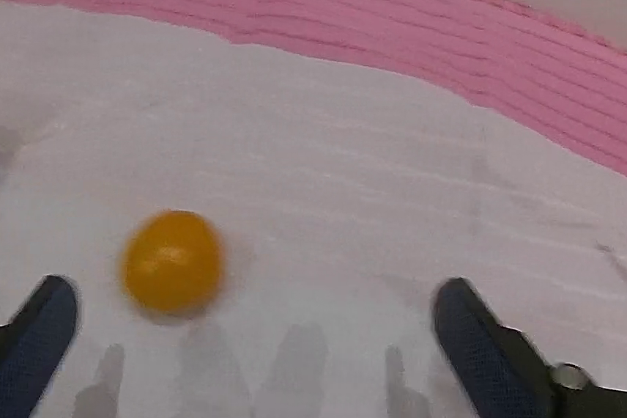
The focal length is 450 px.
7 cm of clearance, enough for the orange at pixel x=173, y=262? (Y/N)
Y
